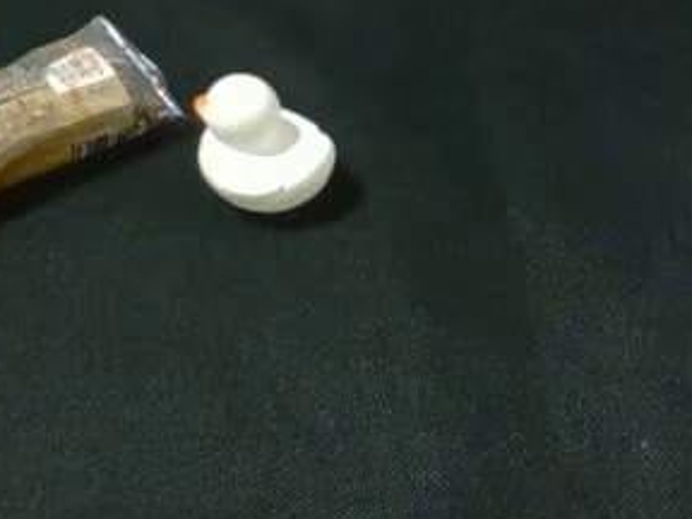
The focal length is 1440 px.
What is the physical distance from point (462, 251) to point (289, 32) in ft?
0.451

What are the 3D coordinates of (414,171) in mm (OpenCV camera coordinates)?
(26, -33, 548)

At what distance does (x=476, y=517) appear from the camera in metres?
0.446

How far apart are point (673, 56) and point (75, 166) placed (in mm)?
248

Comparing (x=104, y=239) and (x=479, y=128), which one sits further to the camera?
(x=479, y=128)

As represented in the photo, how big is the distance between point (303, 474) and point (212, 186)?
0.124 m

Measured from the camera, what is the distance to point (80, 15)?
0.602 m

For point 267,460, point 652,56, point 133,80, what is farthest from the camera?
point 652,56

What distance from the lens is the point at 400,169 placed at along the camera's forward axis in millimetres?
548

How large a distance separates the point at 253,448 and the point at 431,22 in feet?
0.752

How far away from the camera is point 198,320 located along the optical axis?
493 millimetres

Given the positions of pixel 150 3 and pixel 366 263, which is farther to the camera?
pixel 150 3

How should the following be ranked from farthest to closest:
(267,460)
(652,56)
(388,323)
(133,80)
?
(652,56)
(133,80)
(388,323)
(267,460)

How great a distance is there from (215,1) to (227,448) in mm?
231

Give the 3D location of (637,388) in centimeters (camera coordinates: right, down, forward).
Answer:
(9.6, 4.2, 48.4)

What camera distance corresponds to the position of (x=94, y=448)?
0.455 m

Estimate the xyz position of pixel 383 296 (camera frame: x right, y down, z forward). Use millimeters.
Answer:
(13, 13, 504)

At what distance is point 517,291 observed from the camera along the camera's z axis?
0.510 metres

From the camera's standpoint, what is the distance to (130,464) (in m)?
0.452

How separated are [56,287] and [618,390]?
194 millimetres

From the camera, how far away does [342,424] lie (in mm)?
467

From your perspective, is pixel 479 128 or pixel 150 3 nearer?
pixel 479 128

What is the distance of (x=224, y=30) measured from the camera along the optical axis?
1.969ft
